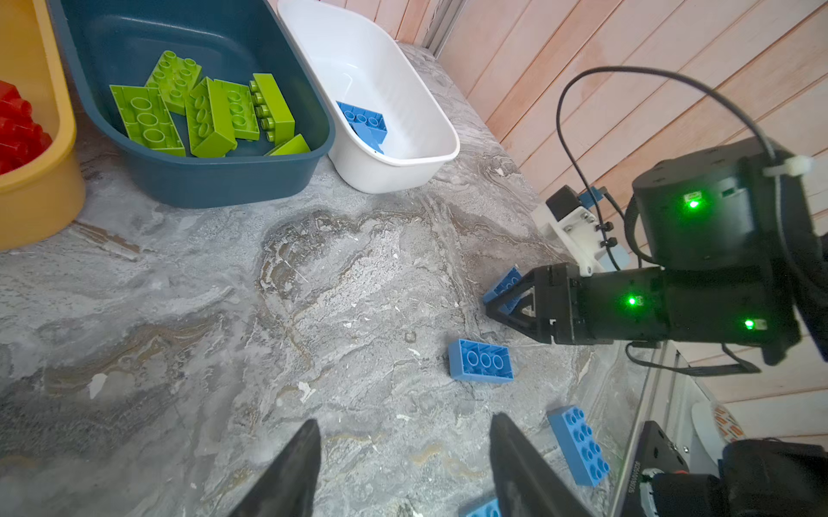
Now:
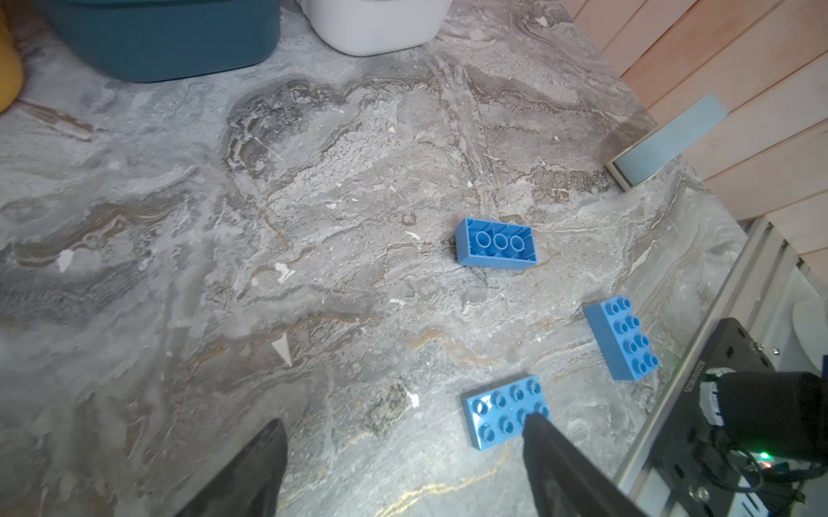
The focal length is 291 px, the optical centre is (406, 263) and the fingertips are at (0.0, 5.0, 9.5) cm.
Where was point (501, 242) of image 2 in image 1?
[485, 361]
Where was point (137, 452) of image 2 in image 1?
out of view
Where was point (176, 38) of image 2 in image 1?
[238, 184]
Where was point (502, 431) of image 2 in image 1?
out of view
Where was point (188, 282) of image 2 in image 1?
[217, 405]
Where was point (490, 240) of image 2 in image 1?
[477, 359]
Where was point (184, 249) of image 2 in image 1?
[215, 370]
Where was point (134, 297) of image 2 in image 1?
[163, 423]
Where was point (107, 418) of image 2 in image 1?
out of view
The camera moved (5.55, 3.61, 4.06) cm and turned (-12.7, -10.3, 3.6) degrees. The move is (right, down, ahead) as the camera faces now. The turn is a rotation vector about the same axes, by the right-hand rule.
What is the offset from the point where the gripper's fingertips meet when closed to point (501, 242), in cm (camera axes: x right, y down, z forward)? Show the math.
Match in image 1: (485, 361)
Lens distortion: small, but non-square pixels can throw off triangulation
Estimated depth ~ 24.3 cm
Right of the camera ~ 7.9 cm
Down from the camera ~ -1.6 cm
Offset = (right, down, depth) - fingertips = (7.9, -1.6, 24.3) - (0.0, 5.0, 9.5) = (7.9, -6.6, 14.8) cm
Between the fingers? no
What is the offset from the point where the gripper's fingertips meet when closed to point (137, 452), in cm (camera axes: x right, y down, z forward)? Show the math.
Match in image 1: out of view, so can't triangulate
Estimated depth ~ 15.3 cm
Right of the camera ~ -14.2 cm
Down from the camera ~ 9.3 cm
Offset = (right, down, depth) - fingertips = (-14.2, 9.3, 15.3) - (0.0, 5.0, 9.5) = (-14.2, 4.3, 5.8) cm
Between the fingers? no
